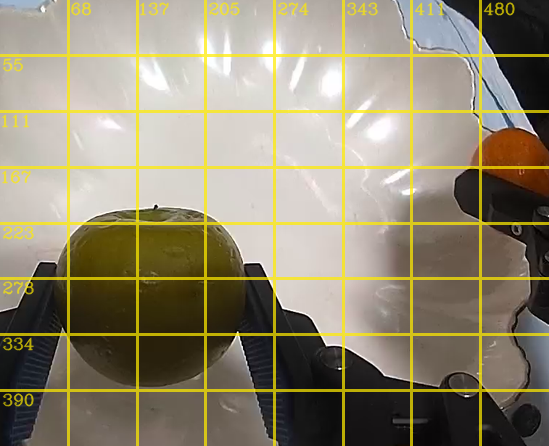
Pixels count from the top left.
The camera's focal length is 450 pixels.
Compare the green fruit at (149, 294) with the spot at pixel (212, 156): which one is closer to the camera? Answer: That's the green fruit at (149, 294).
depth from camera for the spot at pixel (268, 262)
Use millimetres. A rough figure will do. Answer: Around 217 mm.
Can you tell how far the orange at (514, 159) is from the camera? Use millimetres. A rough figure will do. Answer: Roughly 166 mm.
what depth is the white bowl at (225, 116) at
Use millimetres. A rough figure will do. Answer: Roughly 241 mm from the viewpoint.
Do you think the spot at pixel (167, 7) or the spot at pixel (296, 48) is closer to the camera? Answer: The nearer one is the spot at pixel (167, 7).
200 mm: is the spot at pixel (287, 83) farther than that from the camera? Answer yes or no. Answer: yes
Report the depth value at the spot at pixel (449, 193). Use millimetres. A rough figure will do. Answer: Its depth is about 247 mm.
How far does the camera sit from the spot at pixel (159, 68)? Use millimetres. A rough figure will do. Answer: The camera is 223 mm from the spot at pixel (159, 68).
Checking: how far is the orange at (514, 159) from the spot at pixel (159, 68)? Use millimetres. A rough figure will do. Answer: I'd say 181 mm.
